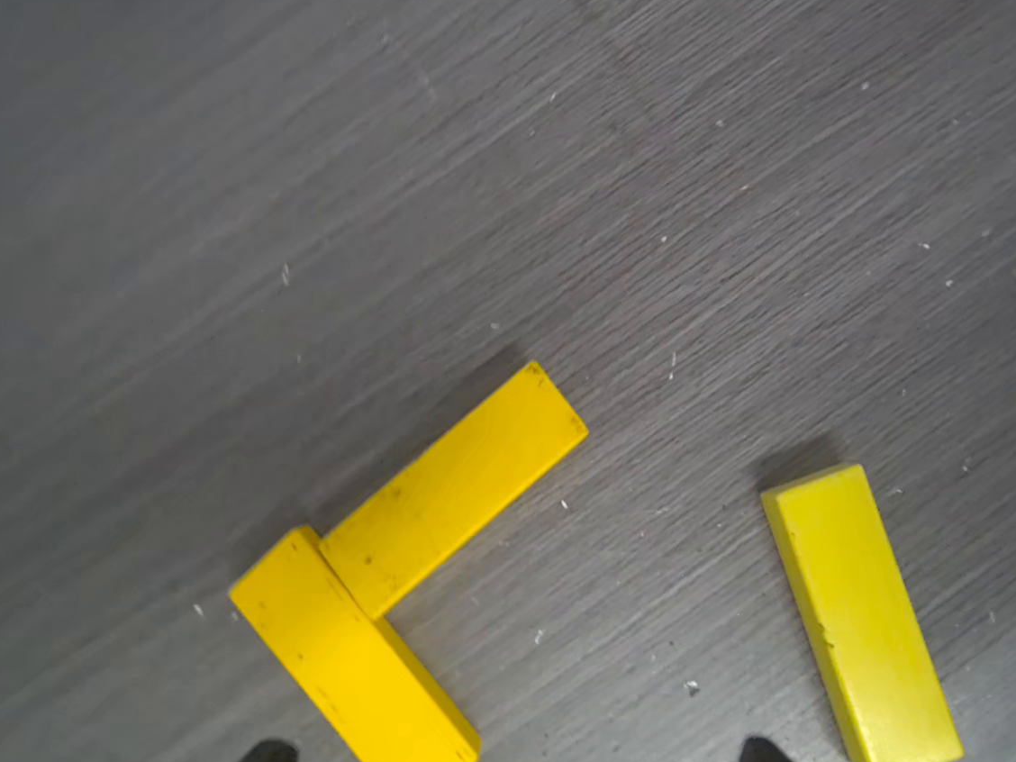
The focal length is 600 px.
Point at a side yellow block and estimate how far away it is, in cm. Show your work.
Position in the image: (403, 729)
Endpoints: (317, 705), (399, 639)
Apparent size = sqrt((399 - 317)^2 + (705 - 639)^2) = 105 px
Real size ≈ 3.1 cm
Depth = focal length * real size / apparent size = 600 * 3.1 / 105 = 17.7 cm
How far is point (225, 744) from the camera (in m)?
0.198
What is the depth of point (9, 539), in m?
0.203
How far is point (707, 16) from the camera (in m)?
0.215
